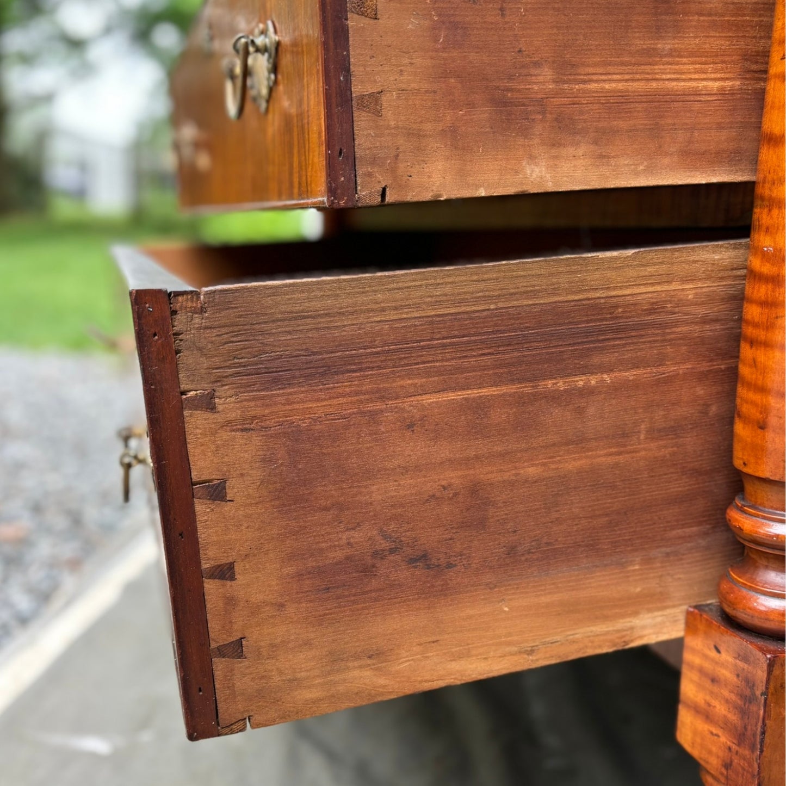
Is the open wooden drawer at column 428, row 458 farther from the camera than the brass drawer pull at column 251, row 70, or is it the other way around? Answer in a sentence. For the open wooden drawer at column 428, row 458 versus the brass drawer pull at column 251, row 70, the deeper object is the brass drawer pull.
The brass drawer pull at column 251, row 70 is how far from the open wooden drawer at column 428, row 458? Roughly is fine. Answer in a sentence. Measured in 3D, the distance from the open wooden drawer at column 428, row 458 to the brass drawer pull at column 251, row 70 is 27 centimeters.
